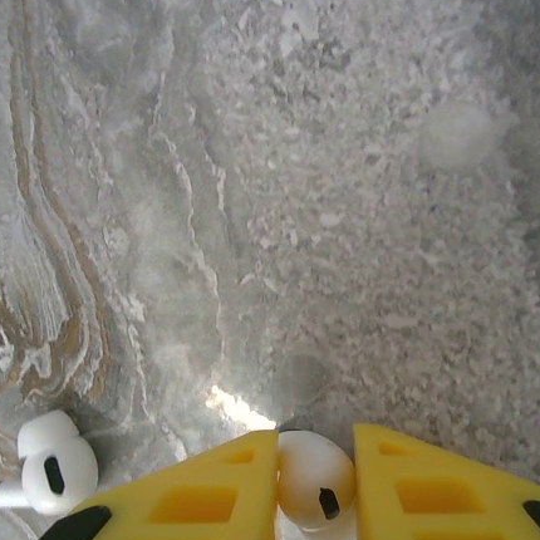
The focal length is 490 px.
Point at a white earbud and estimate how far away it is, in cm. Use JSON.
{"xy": [59, 469], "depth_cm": 10.6}
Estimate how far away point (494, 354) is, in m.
0.087
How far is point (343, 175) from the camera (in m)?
0.091
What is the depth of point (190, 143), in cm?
9.9
